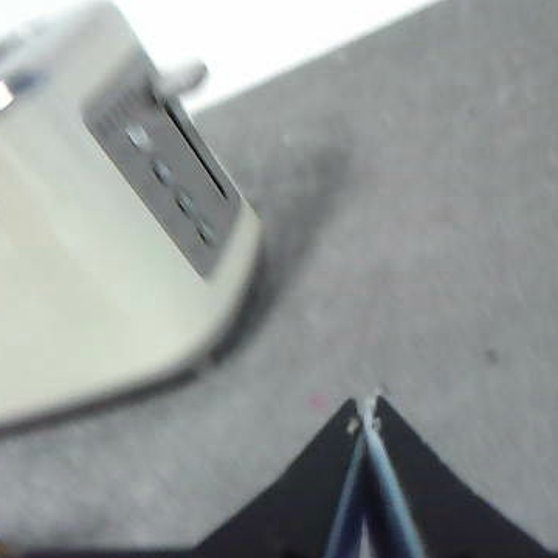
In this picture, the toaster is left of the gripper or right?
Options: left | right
left
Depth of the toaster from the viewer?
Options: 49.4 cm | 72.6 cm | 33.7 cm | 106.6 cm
33.7 cm
